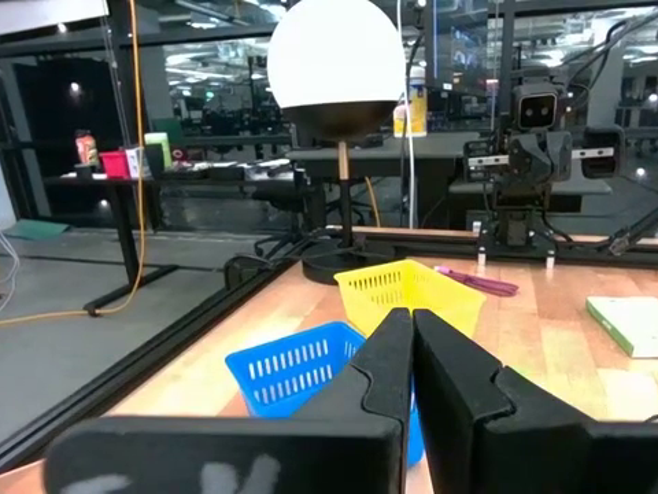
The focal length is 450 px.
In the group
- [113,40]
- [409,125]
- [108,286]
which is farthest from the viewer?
[113,40]

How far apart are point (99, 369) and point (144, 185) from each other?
995mm

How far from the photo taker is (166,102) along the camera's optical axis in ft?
13.419

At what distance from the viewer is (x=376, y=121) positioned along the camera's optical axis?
2.139ft

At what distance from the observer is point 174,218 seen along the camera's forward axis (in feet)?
14.936

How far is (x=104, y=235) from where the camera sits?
4687 millimetres

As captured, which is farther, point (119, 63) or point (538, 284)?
point (119, 63)

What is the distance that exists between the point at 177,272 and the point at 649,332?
11.115ft

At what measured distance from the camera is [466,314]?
0.448 metres

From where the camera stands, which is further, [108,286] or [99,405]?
[108,286]

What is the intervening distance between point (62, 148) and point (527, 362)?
5.395 meters

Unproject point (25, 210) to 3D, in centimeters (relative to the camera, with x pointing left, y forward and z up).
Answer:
(333.3, 519.2, 40.0)

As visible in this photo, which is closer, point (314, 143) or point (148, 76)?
point (314, 143)

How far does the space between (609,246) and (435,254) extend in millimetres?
277

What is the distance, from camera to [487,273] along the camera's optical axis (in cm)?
67.0

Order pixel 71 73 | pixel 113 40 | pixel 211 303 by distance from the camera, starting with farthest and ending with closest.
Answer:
pixel 71 73 > pixel 113 40 > pixel 211 303

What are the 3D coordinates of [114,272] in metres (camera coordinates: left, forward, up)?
(1.642, 3.571, -0.197)

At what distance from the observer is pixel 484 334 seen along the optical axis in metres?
0.492

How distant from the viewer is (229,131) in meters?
3.956

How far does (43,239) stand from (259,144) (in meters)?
2.581

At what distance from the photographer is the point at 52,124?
4757 millimetres

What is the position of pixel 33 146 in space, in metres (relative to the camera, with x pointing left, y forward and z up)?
(3.049, 4.880, 1.046)

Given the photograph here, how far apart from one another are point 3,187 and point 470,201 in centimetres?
554.7
